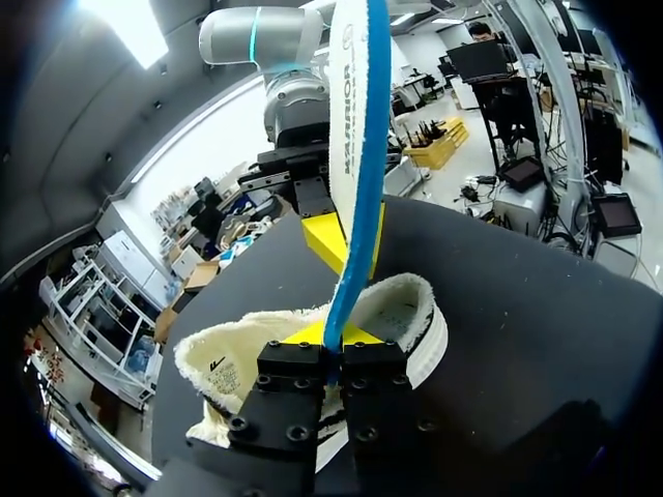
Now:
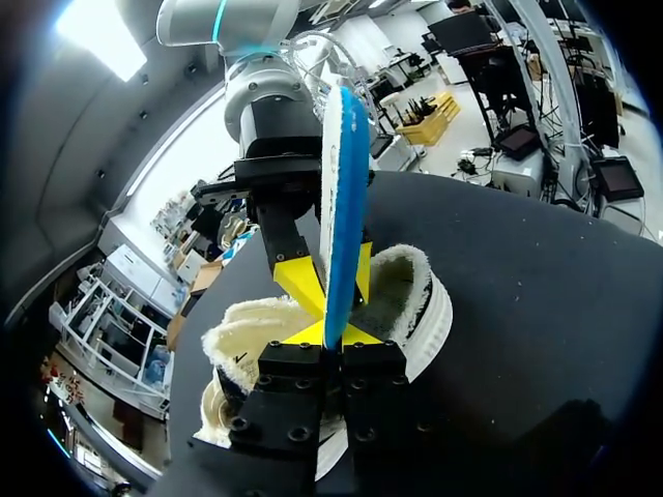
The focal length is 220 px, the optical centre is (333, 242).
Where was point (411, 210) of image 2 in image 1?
[414, 237]
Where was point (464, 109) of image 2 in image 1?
[473, 135]
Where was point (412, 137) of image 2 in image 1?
[419, 159]
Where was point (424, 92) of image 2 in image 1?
[435, 115]
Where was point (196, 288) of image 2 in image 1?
[191, 284]
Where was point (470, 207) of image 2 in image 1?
[469, 240]
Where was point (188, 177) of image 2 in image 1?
[193, 173]
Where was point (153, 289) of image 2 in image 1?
[146, 279]
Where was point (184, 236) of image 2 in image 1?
[183, 231]
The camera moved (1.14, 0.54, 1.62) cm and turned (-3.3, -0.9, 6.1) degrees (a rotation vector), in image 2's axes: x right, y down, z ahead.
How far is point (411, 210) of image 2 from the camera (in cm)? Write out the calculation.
Same point in image 1: (414, 237)
Lens distortion: small
Corrected for the turn = (414, 237) rotated by (3.3, 0.9, -6.1) degrees = (417, 215)
Shift in x = 417 - 411 = 6 px, too small to triangulate
Estimated depth ≈ 24.0 cm
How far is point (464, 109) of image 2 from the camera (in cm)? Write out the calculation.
Same point in image 1: (473, 135)
Lens distortion: too large to triangulate
Estimated depth ≈ 192.3 cm
